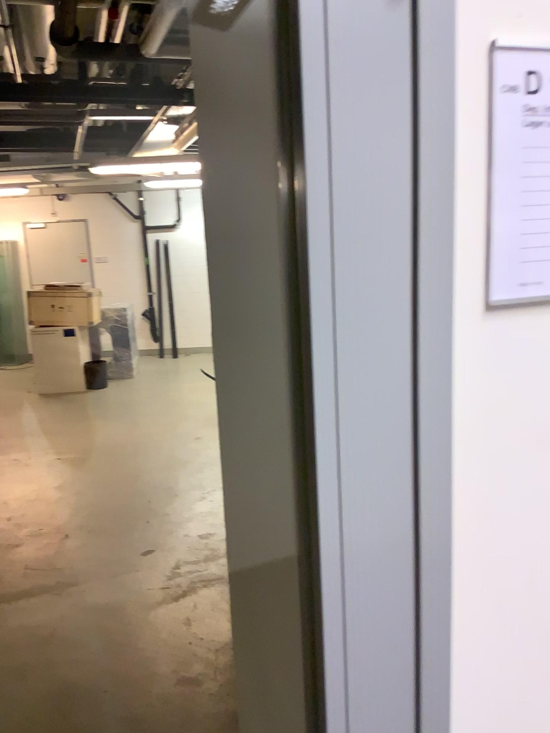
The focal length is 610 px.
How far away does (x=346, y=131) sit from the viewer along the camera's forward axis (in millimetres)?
467

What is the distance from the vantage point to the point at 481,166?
0.52 metres

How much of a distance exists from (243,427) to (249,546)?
0.26 meters

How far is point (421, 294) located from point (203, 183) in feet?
2.67

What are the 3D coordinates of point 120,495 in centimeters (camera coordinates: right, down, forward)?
(-68, 61, 270)

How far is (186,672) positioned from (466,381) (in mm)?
2608

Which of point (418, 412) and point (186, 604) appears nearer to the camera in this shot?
point (418, 412)

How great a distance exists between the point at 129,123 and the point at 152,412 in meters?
1.21

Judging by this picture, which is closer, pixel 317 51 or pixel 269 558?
pixel 317 51

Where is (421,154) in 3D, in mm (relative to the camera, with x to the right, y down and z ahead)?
(119, -164, 491)

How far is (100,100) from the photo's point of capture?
2.41m

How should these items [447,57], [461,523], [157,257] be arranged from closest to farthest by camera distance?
[447,57] < [461,523] < [157,257]

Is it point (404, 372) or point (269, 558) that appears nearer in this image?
point (404, 372)

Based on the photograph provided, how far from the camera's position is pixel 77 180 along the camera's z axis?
2.44 m

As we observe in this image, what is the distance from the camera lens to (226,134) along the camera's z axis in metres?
1.03

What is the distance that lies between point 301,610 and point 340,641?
17 centimetres

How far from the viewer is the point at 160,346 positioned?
2.66 meters

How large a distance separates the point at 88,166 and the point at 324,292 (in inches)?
87.7

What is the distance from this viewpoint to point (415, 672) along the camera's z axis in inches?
23.0

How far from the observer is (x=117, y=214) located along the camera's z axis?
2.51 metres

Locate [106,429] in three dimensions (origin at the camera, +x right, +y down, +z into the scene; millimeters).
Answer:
(-714, 303, 2596)

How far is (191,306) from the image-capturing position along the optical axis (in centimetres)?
269

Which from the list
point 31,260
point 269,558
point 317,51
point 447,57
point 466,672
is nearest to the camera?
point 317,51
